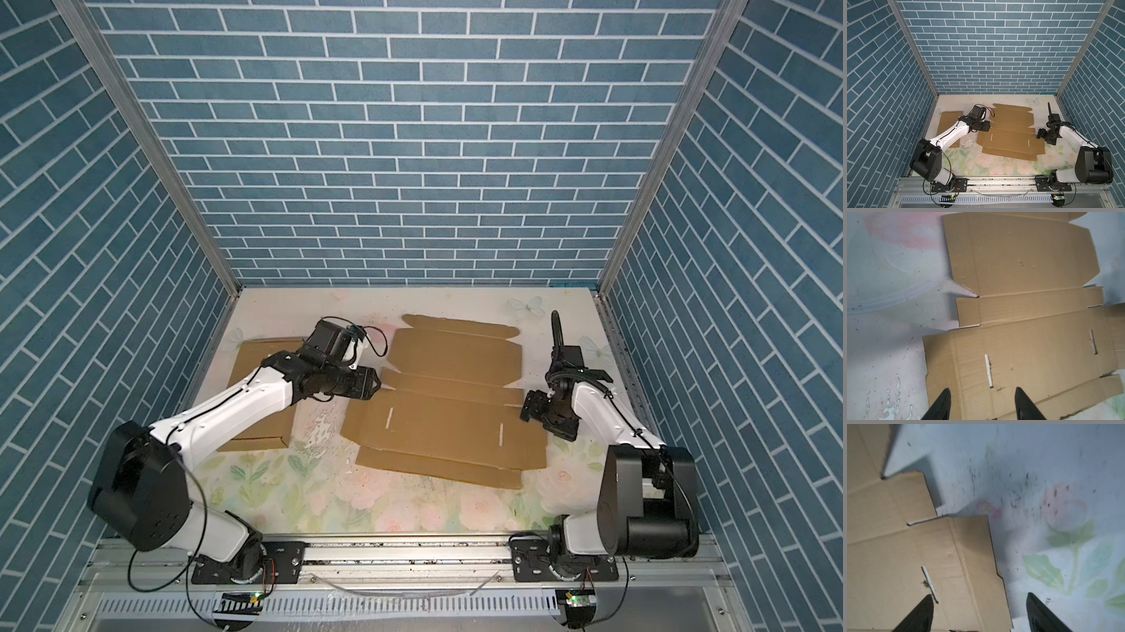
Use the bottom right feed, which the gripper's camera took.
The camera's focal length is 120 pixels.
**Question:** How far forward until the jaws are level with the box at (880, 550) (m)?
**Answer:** about 0.068 m

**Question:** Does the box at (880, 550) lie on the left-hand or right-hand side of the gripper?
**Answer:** left

